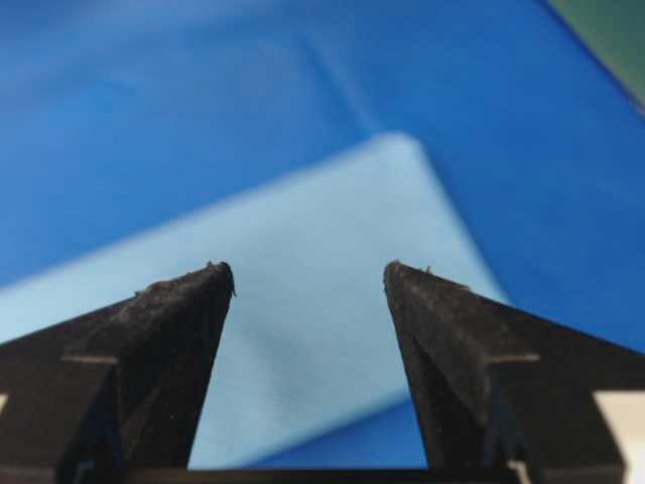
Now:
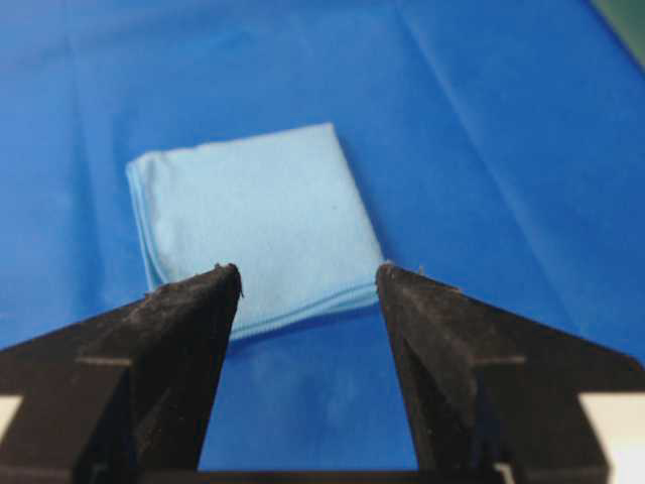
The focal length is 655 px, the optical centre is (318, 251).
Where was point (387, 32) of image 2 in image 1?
[270, 57]
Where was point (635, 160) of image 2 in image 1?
[587, 173]
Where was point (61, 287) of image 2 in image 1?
out of view
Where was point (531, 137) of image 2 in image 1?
[457, 164]
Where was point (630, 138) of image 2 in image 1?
[577, 144]
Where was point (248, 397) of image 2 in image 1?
out of view
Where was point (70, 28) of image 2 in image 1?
out of view
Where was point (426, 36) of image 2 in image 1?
[317, 53]
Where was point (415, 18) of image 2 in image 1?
[302, 33]
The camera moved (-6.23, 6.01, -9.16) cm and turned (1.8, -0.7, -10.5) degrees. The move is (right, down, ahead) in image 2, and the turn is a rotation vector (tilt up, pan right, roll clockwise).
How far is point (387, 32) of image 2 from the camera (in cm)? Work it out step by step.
In image 1: (270, 57)
Lens distortion: small
With the camera's turn undone = (270, 57) rotated by (-1.8, 0.7, 10.5) degrees = (312, 74)
Disparity in x = 312 - 387 = -75 px
Pixels from centre = 312 - 318 = -6 px
Depth = (focal length * move right - pixels from centre * move ahead) / disparity = (655 * (-6.23) - (-6) * (-9.16)) / (-75) = (-4080.65 - 54.96) / (-75) = -4135.61 / (-75) = 55.1 cm
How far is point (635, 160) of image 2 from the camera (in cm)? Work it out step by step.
In image 1: (587, 173)
Lens distortion: small
With the camera's turn undone = (587, 173) rotated by (-1.8, 0.7, 10.5) degrees = (604, 244)
Disparity in y = 244 - 160 = 84 px
Pixels from centre = 244 - 251 = -7 px
Depth = (focal length * move down - pixels from centre * move ahead) / disparity = (655 * 6.01 - (-7) * (-9.16)) / 84 = (3936.55 - 64.12) / 84 = 3872.43 / 84 = 46.1 cm
